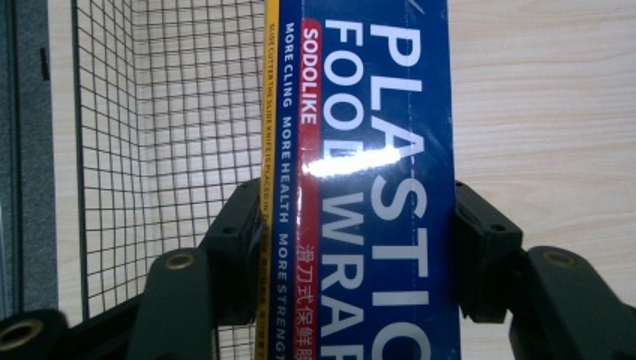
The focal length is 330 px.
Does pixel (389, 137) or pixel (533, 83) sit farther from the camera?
pixel (533, 83)
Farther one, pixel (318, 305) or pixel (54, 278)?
pixel (54, 278)
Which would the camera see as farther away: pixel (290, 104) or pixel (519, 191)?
pixel (519, 191)
